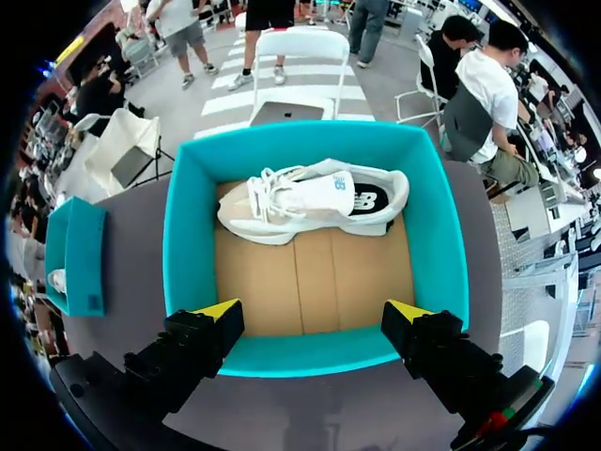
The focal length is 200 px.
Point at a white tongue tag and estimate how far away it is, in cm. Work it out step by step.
Pixel: (329, 192)
Endpoints: (277, 193), (354, 193)
Apparent span = 354 − 277 = 77 px
True span ≈ 10.0 cm
Distance = focal length × true span ÷ apparent span = 200 × 10.0 ÷ 77 = 26.0 cm
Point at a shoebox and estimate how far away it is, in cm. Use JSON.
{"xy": [314, 293], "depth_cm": 31.4}
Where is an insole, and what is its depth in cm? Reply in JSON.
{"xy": [370, 197], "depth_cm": 30.4}
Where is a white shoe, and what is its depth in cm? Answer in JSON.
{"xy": [280, 77], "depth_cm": 139.6}
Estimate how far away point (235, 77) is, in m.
1.49
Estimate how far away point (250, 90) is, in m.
1.43
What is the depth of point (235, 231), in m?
0.28
